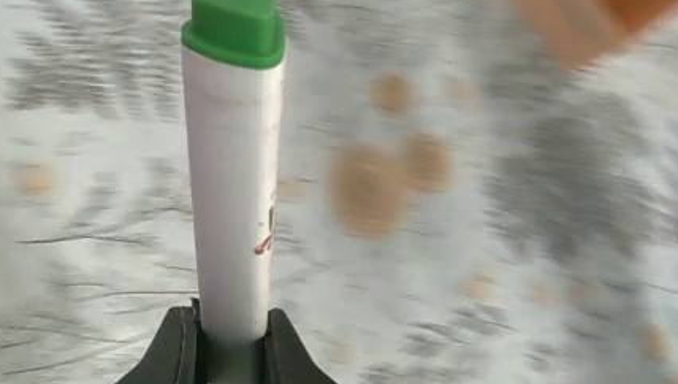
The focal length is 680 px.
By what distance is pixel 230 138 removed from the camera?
0.089m

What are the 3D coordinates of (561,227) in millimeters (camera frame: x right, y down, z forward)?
(123, 21, 402)

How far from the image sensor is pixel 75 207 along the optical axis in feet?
0.830

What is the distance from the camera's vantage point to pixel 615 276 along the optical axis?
419 millimetres

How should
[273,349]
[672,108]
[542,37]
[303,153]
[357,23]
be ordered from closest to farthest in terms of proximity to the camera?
[273,349] → [303,153] → [357,23] → [542,37] → [672,108]

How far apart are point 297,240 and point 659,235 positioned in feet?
0.855

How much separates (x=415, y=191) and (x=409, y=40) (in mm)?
81

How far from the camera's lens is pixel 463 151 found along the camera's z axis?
373mm

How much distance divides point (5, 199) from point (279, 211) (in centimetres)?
11.6

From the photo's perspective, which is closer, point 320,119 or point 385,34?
point 320,119

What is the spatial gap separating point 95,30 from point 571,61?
27.7 centimetres

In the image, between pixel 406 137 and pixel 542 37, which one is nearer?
pixel 406 137

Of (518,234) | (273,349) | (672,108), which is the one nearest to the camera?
(273,349)

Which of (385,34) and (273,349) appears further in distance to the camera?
(385,34)

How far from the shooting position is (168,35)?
0.291 m

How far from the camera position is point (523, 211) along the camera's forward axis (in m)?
0.388

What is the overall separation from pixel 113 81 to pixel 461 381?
0.216 metres

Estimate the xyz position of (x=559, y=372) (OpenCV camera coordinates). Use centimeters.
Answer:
(11.7, 9.7, 37.8)

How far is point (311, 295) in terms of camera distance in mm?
303

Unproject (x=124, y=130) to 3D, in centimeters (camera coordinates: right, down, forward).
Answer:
(-8.8, -2.5, 27.1)

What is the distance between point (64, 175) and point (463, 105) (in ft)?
0.711

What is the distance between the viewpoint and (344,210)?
32.3cm

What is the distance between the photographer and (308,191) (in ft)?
1.029
